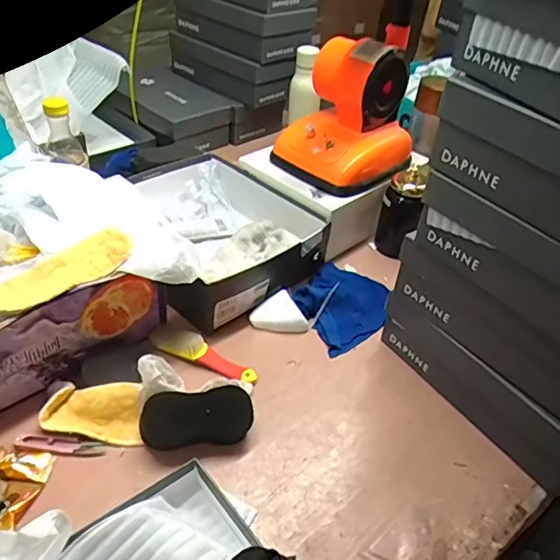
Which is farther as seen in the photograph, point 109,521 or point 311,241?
point 311,241

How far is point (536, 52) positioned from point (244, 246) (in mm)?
515

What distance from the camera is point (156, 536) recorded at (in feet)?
1.534

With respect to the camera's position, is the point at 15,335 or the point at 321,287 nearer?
the point at 15,335

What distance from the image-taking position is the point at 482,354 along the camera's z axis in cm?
63.3

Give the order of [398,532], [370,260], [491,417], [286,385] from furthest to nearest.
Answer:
[370,260]
[286,385]
[491,417]
[398,532]

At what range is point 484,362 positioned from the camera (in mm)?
635

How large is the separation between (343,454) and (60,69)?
0.897 m

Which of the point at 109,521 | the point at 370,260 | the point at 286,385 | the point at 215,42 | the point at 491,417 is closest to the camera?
the point at 109,521

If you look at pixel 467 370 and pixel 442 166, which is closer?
pixel 442 166

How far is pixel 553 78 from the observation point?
44.3 centimetres

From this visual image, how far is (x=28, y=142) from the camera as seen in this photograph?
797 millimetres

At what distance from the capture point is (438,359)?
0.696 metres

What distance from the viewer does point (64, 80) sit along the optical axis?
1.047 m

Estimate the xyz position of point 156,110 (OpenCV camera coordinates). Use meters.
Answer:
(-0.258, -0.355, 1.120)

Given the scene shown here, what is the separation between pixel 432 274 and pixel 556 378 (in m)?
0.174

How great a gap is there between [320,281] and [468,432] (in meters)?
0.306

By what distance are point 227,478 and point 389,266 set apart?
1.491 ft

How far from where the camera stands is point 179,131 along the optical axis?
1.097 metres

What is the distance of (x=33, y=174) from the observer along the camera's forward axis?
0.696 metres

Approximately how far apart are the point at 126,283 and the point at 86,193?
0.140 meters

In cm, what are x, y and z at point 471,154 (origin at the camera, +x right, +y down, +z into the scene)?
(19.2, -12.6, 53.7)

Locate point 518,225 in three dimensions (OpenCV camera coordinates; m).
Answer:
(0.234, -0.053, 0.526)
